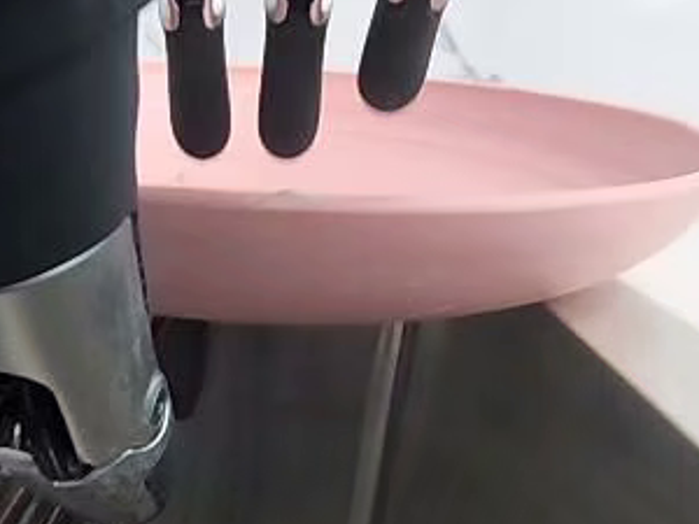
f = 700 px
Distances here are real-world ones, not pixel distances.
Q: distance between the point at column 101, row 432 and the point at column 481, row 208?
The vector from the point at column 101, row 432 to the point at column 481, row 208 has a length of 5.8 centimetres.
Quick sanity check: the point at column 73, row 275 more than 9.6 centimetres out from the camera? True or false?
False
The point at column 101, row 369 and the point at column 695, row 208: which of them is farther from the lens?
Of the point at column 101, row 369 and the point at column 695, row 208, the more distant from the viewpoint is the point at column 695, row 208.
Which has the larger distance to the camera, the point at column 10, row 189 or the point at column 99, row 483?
Comparing the point at column 10, row 189 with the point at column 99, row 483, the object at greater depth is the point at column 99, row 483.
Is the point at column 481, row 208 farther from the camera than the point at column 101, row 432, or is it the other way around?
Looking at the point at column 481, row 208 and the point at column 101, row 432, the one further back is the point at column 481, row 208.
